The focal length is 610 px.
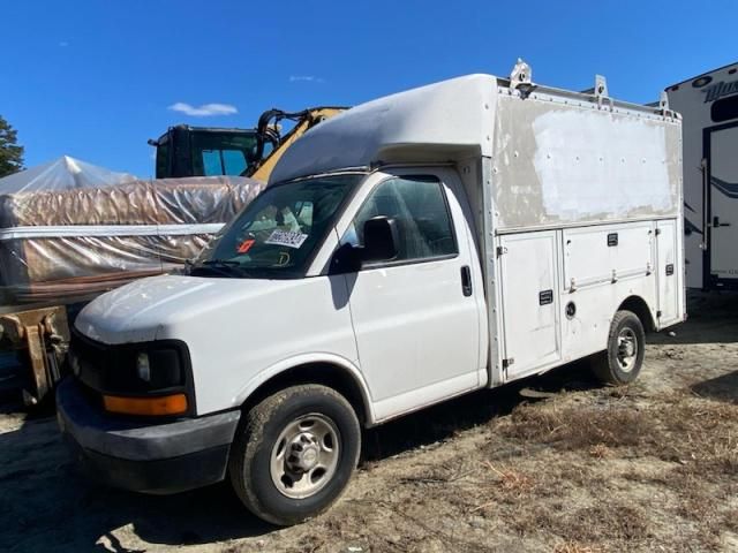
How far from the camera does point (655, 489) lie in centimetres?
378

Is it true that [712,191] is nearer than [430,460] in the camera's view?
No

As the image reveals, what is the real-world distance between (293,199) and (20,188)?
5223 millimetres

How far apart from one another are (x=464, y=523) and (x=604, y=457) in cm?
135

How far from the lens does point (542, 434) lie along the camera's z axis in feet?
15.5

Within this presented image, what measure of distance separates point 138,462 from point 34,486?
1897 millimetres

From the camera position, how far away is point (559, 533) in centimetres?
331

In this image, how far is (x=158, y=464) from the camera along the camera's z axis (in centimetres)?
304

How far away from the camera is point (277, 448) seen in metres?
3.44

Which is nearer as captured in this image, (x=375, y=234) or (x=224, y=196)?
(x=375, y=234)

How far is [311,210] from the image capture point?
4.00m

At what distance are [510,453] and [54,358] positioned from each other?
420 cm

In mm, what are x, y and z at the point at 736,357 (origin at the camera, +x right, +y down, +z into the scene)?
(4070, 901, 6781)

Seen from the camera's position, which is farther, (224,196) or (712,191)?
(712,191)

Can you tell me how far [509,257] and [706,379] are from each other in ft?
9.65

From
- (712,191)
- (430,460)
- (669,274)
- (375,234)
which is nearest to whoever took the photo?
(375,234)

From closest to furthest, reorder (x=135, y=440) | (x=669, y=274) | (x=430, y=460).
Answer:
(x=135, y=440) < (x=430, y=460) < (x=669, y=274)

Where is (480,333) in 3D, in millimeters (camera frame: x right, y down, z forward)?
(801, 411, 4406)

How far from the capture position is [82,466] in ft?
10.9

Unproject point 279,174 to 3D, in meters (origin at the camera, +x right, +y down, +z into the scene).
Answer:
(-0.70, -0.80, 4.79)

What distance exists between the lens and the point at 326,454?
144 inches

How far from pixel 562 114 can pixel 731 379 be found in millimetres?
3187

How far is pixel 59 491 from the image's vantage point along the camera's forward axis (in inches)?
168
